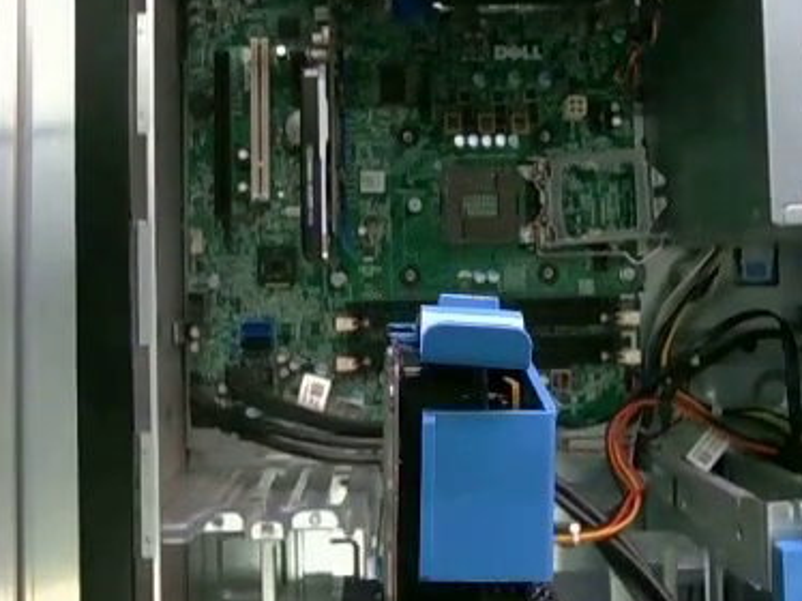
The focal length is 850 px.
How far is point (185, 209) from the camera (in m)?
0.456
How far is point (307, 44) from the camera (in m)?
0.459
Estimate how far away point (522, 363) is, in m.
0.131
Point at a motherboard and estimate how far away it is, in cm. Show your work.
Pixel: (395, 149)
Edges: (188, 170), (654, 195)
Apparent size = √((654 - 188)² + (195 - 170)²) = 467 px
Actual size ≈ 24.7 cm
Depth = focal length · actual size / apparent size = 850 · 24.7 / 467 = 45.0 cm
